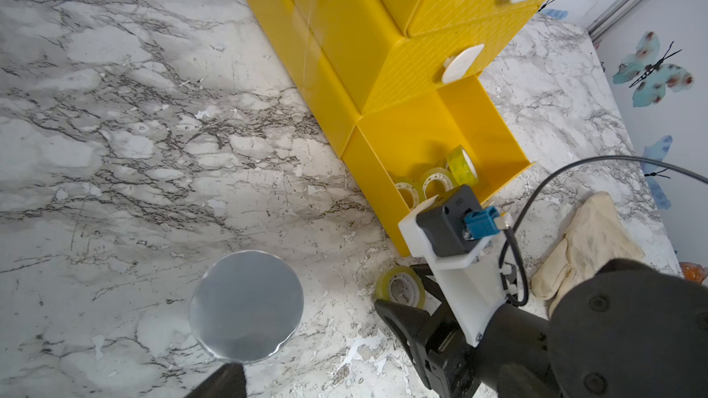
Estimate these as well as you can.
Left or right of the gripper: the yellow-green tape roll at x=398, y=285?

The yellow-green tape roll at x=398, y=285? right.

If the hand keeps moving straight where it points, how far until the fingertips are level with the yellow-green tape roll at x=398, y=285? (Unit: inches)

Looks like 6.2 in.

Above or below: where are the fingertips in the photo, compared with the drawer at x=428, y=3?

In the photo, the fingertips are below the drawer at x=428, y=3.

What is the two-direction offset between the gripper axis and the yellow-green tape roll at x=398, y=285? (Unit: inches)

Move the gripper 1.1 in to the right and 3.5 in down.

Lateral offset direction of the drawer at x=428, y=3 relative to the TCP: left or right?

Hmm, right.

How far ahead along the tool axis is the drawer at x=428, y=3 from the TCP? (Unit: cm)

About 11.9 cm, forward only.

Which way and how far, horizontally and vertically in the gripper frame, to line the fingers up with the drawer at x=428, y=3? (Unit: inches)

Aligning the claw with the drawer at x=428, y=3 in gripper coordinates takes 1.2 in to the right and 4.8 in up.

